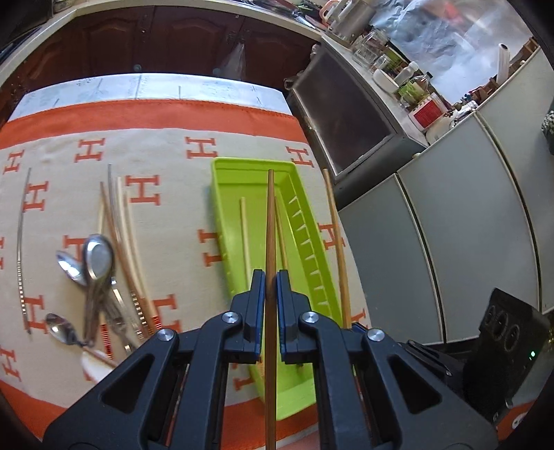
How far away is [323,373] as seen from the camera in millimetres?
51

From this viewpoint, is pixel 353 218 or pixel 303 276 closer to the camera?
pixel 303 276

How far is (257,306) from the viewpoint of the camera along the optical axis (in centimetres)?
9.0

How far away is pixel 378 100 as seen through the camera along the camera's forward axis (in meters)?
0.543

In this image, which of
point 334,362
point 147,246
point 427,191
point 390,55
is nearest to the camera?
point 334,362

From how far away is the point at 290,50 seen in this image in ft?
2.493

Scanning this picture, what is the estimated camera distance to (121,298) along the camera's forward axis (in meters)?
0.170

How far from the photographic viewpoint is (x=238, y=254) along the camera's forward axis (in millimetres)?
248

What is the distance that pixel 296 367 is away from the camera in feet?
0.703

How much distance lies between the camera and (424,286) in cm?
47.3

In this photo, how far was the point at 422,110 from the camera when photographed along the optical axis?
0.553 m

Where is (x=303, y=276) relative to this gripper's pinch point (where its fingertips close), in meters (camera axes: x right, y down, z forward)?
(0.043, 0.044, 0.141)

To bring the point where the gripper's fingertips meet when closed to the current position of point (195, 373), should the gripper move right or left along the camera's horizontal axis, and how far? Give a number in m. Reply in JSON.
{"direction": "left", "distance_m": 0.023}

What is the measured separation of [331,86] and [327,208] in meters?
0.667

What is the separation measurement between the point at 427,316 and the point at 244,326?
643 mm

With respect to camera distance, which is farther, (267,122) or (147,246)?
(267,122)

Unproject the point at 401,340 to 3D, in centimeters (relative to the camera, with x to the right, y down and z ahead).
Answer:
(42.2, 40.3, 51.0)

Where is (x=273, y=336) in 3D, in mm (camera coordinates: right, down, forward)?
(1, 70, 110)

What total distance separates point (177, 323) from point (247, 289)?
90 millimetres

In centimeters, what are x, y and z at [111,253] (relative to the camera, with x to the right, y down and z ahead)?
(-16.9, 3.9, 17.6)

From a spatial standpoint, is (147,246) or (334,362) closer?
(334,362)

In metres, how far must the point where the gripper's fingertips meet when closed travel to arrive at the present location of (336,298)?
0.137

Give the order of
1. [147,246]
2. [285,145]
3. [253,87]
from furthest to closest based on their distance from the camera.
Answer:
1. [253,87]
2. [285,145]
3. [147,246]

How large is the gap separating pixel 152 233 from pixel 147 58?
862 mm

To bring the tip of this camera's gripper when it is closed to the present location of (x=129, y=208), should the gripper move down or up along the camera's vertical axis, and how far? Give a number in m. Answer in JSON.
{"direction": "up", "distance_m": 0.044}

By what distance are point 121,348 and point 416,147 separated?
0.800 m

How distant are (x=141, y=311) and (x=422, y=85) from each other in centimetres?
104.0
